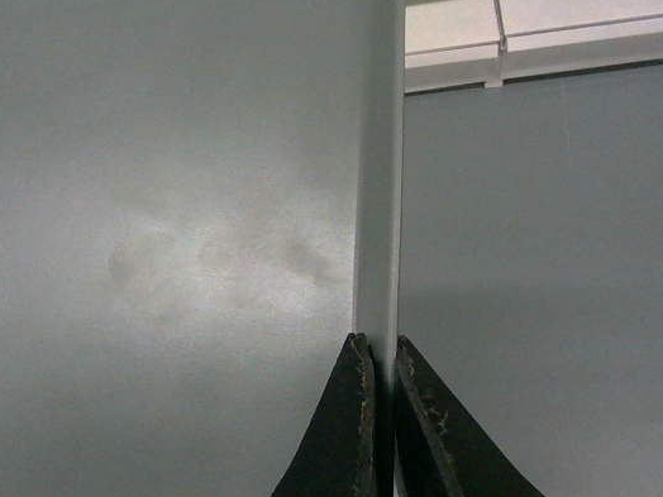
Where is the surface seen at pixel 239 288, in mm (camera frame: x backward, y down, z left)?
(-112, 9, 20)

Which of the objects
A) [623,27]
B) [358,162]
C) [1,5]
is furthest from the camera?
[623,27]

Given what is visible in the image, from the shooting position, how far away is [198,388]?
4.33 inches

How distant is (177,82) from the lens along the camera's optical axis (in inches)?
4.87

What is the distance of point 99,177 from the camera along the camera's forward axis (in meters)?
0.122

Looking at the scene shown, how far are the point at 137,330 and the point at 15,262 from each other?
36 mm

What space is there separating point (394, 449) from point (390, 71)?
0.084 m

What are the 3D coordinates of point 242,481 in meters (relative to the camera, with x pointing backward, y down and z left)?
(-0.107, 0.049, 0.019)

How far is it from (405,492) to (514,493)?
2.1cm

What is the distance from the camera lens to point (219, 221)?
116 mm

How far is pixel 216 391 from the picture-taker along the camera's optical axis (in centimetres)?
10.9

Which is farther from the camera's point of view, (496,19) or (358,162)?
(496,19)

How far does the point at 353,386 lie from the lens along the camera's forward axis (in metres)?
0.081

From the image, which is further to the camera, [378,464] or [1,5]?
[1,5]

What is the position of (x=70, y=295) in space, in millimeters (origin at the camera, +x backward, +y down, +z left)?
(-117, 11, 61)

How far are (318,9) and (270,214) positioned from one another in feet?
0.171

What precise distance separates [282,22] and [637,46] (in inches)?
45.46

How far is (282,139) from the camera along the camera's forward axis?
4.63 inches

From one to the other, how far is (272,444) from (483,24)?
1081 millimetres

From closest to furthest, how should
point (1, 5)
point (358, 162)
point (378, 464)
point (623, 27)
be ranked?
1. point (378, 464)
2. point (358, 162)
3. point (1, 5)
4. point (623, 27)

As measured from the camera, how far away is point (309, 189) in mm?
114

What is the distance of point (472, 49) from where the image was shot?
1.028 m

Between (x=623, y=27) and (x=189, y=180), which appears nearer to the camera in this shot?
(x=189, y=180)
